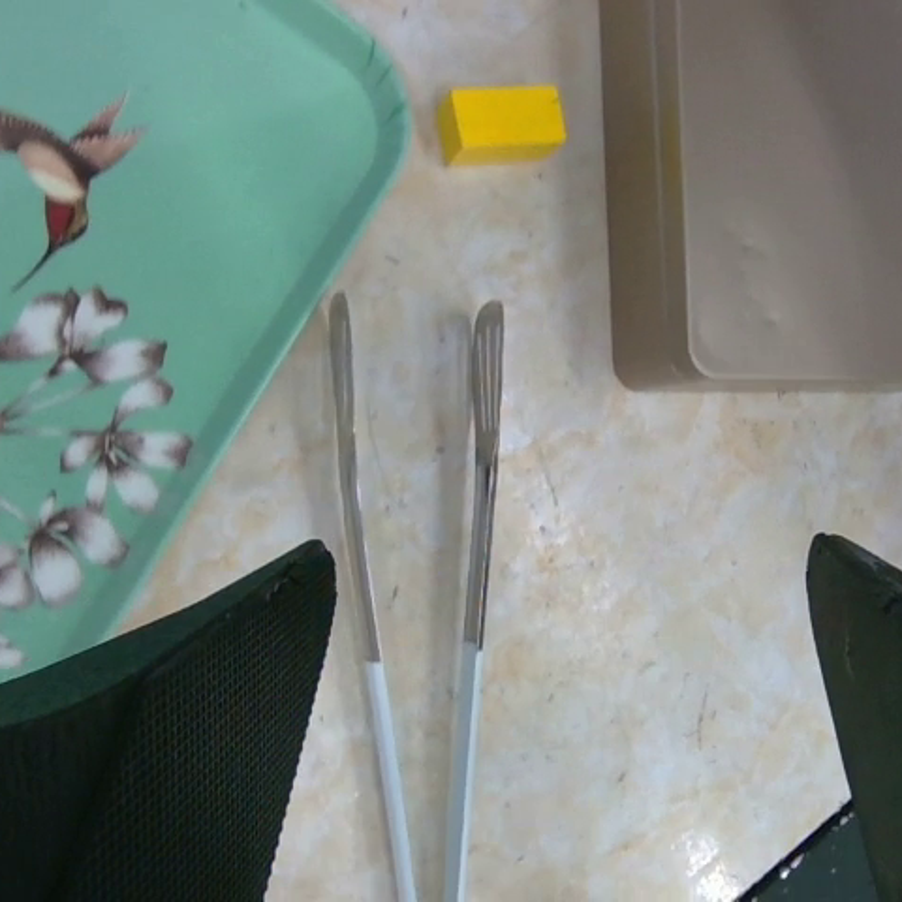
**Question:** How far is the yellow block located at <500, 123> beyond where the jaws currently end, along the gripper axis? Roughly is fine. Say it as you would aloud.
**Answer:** twenty-five centimetres

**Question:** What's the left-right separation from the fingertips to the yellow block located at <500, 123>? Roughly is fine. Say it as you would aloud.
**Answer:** left by three centimetres

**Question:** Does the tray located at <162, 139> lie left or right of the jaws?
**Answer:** left

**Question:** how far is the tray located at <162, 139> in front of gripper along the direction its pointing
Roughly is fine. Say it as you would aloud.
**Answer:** twenty-one centimetres

